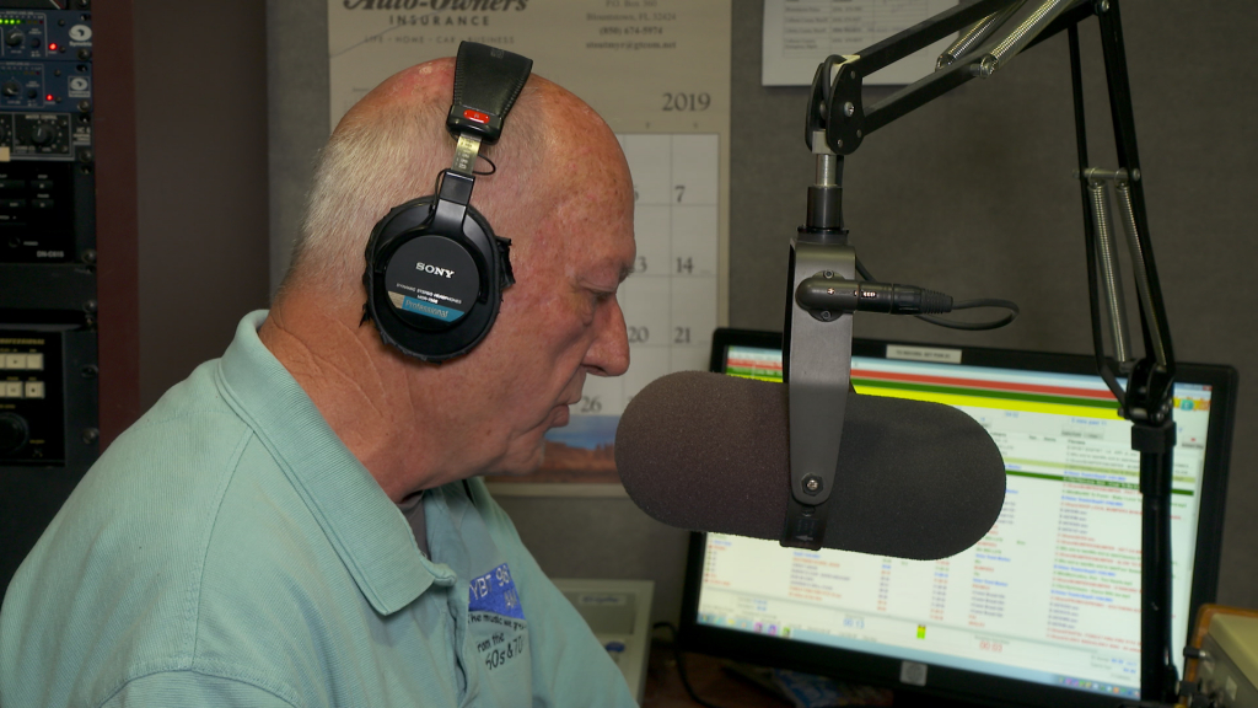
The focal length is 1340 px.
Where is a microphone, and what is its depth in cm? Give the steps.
Location: (747, 466)
Edges: (616, 444), (1004, 493)
Size in pixels = √((1004 − 616)² + (493 − 444)²) = 391 px
True size ≈ 20.0 cm
Distance from the camera = focal length × true size / size in pixels = 1340 × 20.0 / 391 = 68.5 cm
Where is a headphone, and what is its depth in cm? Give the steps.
Location: (449, 234)
Edges: (415, 357), (495, 49)
Size in pixels = √((495 − 415)² + (357 − 49)²) = 318 px
True size ≈ 17.5 cm
Distance from the camera = focal length × true size / size in pixels = 1340 × 17.5 / 318 = 73.7 cm
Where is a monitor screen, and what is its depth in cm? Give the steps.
Location: (1003, 579)
Edges: (682, 617), (1225, 473)
Size in pixels = √((1225 − 682)² + (617 − 473)²) = 562 px
True size ≈ 43.1 cm
Distance from the camera = focal length × true size / size in pixels = 1340 × 43.1 / 562 = 102.8 cm
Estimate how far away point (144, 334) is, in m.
0.962
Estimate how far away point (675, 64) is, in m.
1.177
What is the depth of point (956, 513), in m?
0.677
